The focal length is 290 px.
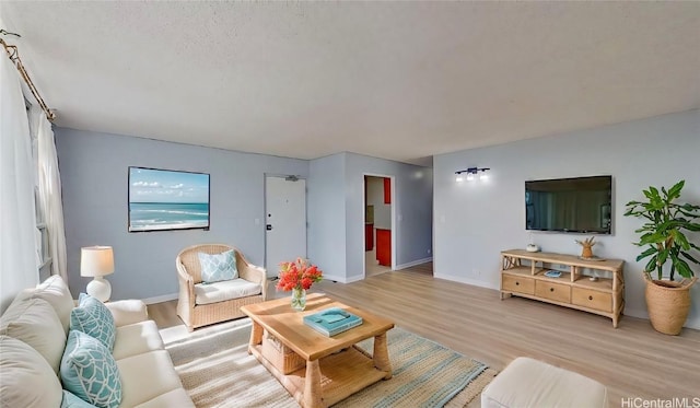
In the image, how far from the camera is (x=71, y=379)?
1248 millimetres

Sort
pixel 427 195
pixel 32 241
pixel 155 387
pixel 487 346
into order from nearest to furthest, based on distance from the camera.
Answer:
pixel 155 387
pixel 32 241
pixel 487 346
pixel 427 195

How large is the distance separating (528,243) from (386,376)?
325cm

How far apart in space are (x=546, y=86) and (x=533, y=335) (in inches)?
95.0

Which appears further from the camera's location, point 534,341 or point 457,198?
point 457,198

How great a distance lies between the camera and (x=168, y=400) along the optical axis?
1396 mm

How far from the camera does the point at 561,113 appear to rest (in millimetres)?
3086

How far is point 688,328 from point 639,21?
346 centimetres

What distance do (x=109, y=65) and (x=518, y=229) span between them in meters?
5.06

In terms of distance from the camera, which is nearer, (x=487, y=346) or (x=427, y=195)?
(x=487, y=346)

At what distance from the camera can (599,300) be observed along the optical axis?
328 cm

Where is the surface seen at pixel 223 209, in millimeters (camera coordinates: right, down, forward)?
(-2074, 90, 4742)

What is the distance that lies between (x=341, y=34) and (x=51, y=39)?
1.71 metres

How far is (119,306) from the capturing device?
94.2 inches

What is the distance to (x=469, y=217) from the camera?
502 cm

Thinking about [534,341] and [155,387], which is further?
[534,341]

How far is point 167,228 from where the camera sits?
4180 mm

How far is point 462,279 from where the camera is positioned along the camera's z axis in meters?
5.11

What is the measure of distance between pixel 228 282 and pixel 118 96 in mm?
2262

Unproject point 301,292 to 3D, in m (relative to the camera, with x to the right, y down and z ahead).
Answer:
(-0.43, 0.78, 2.53)

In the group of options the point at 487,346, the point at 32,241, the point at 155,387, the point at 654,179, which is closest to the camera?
the point at 155,387

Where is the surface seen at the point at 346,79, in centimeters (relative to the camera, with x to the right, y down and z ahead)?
(-3, -97, 225)

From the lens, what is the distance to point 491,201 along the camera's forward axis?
474cm
